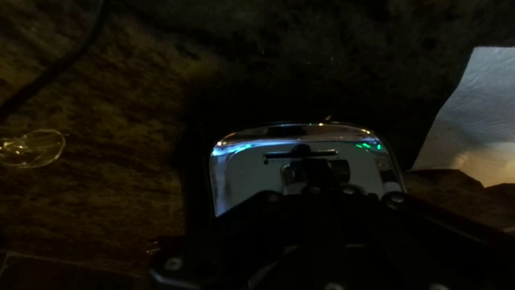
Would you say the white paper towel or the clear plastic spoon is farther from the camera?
It would be the white paper towel.
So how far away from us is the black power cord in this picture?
Looks like 8.4 inches.
